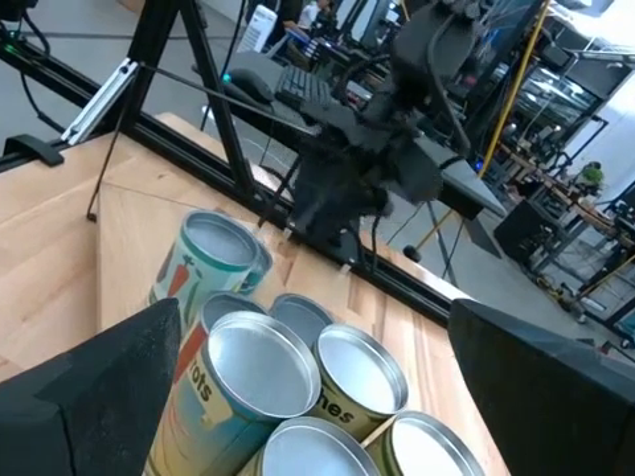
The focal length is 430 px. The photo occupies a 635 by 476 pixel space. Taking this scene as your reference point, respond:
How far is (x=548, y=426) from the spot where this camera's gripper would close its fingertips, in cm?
5.2

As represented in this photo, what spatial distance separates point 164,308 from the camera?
94mm

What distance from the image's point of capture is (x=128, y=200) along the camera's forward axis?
43.7 centimetres

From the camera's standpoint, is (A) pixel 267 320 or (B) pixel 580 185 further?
(B) pixel 580 185

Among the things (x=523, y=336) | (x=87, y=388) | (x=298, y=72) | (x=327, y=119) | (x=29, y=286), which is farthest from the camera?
(x=298, y=72)

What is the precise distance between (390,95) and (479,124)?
36.82 inches

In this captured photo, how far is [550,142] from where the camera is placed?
428.4 centimetres

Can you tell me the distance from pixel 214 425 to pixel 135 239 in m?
0.244

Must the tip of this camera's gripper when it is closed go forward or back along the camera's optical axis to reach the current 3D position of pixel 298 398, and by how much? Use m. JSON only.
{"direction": "forward", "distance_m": 0.107}

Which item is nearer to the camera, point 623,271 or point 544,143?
point 623,271

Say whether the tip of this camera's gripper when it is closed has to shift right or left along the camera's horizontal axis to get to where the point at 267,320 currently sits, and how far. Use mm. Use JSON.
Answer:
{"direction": "left", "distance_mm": 30}

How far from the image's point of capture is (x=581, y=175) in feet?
13.837

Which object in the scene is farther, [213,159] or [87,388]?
[213,159]

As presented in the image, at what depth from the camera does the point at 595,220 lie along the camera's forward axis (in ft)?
12.694

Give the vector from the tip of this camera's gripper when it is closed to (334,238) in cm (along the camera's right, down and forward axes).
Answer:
(2.3, -1.8, 57.2)

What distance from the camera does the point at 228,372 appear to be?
0.209 meters

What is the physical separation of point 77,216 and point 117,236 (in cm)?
8.9

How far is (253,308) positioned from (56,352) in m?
0.156

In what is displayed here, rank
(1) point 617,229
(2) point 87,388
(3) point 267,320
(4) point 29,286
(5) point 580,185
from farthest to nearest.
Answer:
(5) point 580,185 > (1) point 617,229 > (4) point 29,286 > (3) point 267,320 > (2) point 87,388

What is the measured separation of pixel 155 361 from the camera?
84 millimetres

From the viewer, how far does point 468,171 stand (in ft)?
3.888

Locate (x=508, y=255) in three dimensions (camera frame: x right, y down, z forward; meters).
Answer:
(1.801, 0.170, 4.236)

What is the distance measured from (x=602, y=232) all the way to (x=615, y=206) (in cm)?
27.9

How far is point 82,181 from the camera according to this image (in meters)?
0.485

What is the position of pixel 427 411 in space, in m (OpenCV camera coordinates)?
(0.128, 0.205, 0.515)

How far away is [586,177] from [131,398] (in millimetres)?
4872

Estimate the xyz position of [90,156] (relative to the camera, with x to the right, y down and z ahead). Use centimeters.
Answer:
(-29.5, -10.6, 53.3)
